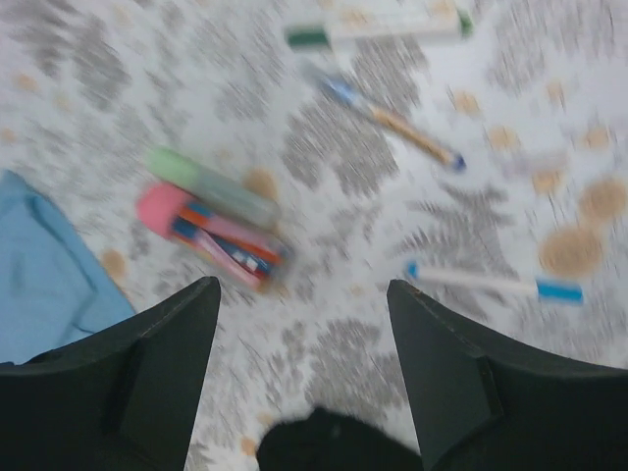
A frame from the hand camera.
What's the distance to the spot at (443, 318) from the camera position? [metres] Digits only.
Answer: 0.100
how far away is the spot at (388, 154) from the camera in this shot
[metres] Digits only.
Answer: 0.288
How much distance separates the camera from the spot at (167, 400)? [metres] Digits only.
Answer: 0.098
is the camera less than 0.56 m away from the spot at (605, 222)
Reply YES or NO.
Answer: YES.
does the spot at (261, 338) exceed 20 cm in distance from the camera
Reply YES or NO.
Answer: YES.
